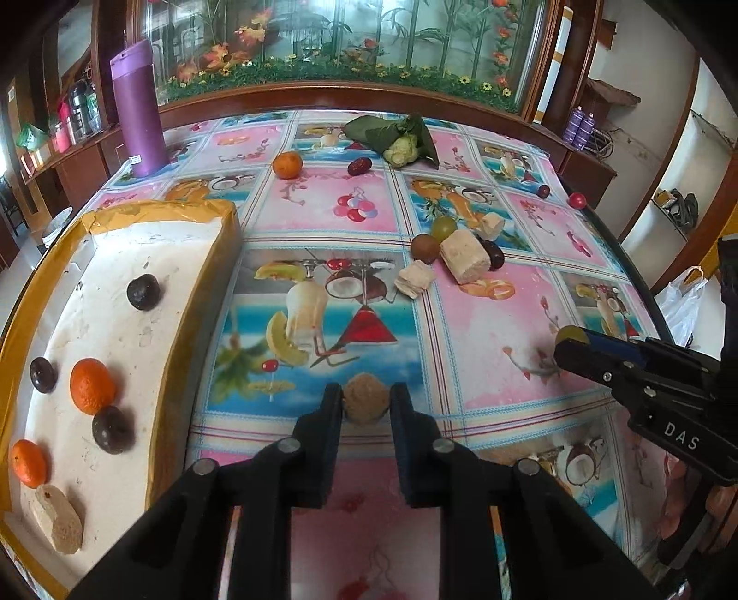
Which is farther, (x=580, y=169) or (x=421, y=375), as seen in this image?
(x=580, y=169)

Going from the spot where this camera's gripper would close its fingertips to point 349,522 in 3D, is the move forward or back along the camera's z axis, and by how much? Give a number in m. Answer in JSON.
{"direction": "back", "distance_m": 0.021}

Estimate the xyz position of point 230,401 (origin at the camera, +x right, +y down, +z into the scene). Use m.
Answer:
(-0.073, 0.046, 0.138)

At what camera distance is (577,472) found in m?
0.12

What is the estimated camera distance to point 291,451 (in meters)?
0.07

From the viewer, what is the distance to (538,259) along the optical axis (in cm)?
24.2

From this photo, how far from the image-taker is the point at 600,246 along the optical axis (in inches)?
11.49

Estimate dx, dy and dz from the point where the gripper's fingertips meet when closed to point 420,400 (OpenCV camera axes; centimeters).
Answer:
(3.2, 1.1, 2.1)

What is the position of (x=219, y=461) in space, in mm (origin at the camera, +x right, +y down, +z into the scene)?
(-75, 74, 118)

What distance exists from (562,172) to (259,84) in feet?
4.61

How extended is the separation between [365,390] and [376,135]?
339 millimetres

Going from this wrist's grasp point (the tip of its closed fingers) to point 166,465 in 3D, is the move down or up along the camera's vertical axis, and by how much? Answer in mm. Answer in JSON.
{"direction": "down", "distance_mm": 31}

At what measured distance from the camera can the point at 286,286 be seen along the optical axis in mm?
188

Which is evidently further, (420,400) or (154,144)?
(154,144)

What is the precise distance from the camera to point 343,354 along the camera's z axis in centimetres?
16.3

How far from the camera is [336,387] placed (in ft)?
0.37

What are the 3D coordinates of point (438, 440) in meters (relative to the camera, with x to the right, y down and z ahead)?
(0.022, 0.036, 0.077)

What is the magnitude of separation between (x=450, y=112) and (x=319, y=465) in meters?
1.31

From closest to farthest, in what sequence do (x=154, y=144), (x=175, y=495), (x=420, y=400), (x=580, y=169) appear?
(x=175, y=495), (x=420, y=400), (x=154, y=144), (x=580, y=169)

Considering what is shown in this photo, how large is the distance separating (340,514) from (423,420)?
71 mm

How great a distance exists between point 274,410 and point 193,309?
6.7cm

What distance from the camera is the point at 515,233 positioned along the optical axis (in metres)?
0.26

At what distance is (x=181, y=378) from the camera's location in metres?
0.11

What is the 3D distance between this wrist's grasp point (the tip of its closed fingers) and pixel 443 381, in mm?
55

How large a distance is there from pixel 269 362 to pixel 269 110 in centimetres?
120.8

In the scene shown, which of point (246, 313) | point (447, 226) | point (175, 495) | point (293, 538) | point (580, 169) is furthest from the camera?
point (580, 169)

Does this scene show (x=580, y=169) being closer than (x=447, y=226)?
No
